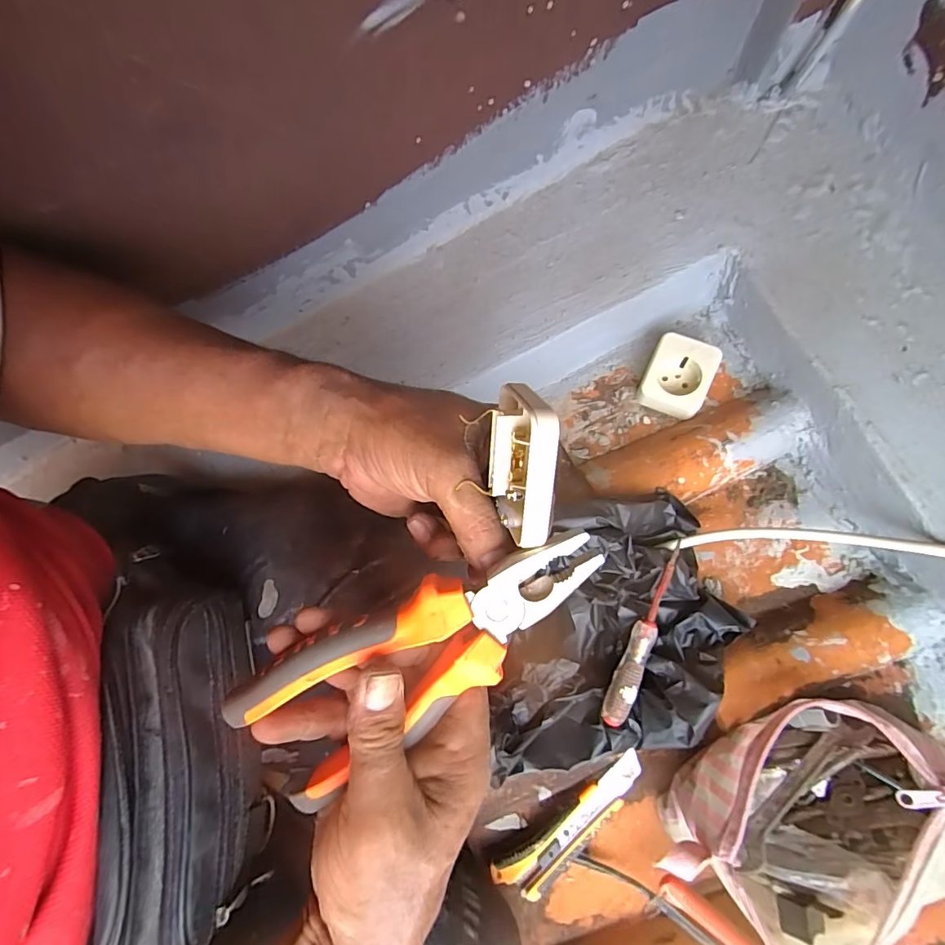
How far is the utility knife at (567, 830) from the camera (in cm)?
41.4
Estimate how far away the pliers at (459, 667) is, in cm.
23.4
